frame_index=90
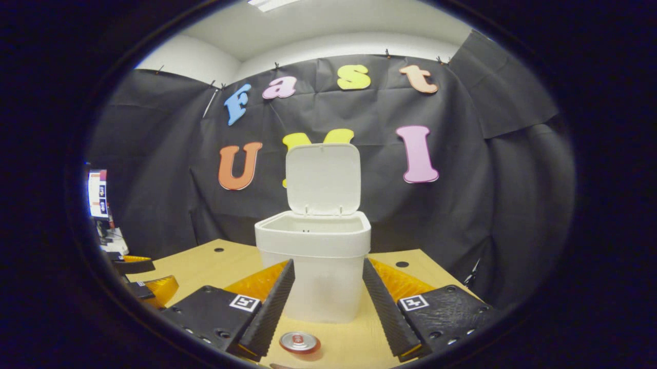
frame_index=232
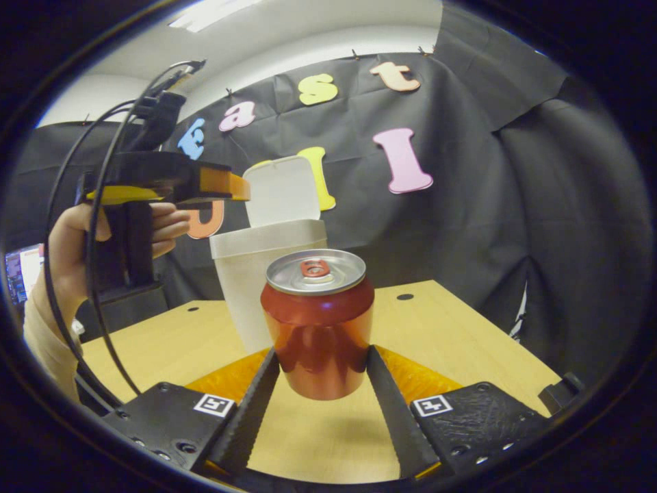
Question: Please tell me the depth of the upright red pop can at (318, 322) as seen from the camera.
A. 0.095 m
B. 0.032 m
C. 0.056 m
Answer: A

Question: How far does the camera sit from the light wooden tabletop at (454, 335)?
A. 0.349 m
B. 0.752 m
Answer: A

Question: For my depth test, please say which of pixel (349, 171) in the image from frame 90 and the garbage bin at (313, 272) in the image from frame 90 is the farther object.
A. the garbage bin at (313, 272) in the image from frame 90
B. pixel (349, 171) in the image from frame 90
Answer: B

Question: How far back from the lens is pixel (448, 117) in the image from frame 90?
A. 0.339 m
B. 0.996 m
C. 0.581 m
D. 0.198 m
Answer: C

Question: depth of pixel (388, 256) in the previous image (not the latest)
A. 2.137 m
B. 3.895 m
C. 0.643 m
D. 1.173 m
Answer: C

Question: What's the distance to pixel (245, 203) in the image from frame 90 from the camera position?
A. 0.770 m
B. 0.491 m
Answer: A

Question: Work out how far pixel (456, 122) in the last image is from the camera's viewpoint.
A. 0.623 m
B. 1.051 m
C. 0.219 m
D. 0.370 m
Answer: A

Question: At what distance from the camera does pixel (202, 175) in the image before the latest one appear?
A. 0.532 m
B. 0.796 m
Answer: B

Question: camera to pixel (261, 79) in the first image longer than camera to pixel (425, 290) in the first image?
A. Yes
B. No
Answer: A

